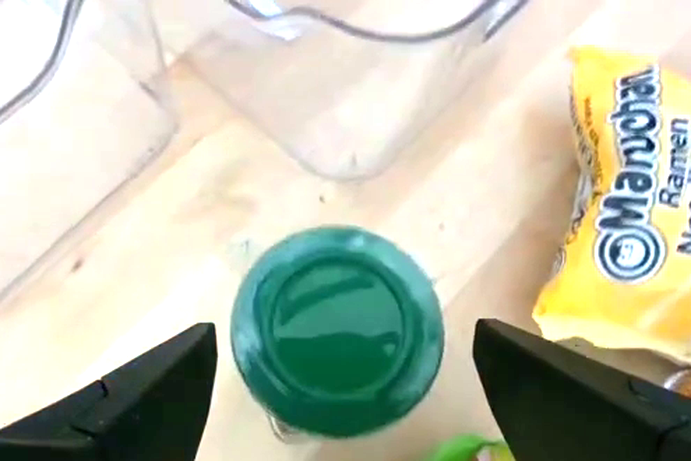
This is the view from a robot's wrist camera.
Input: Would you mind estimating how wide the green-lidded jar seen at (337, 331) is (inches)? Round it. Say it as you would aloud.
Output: Two inches
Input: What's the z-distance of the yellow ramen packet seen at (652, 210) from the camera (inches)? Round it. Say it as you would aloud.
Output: Seven inches
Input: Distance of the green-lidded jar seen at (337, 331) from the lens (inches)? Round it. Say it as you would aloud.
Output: Four inches
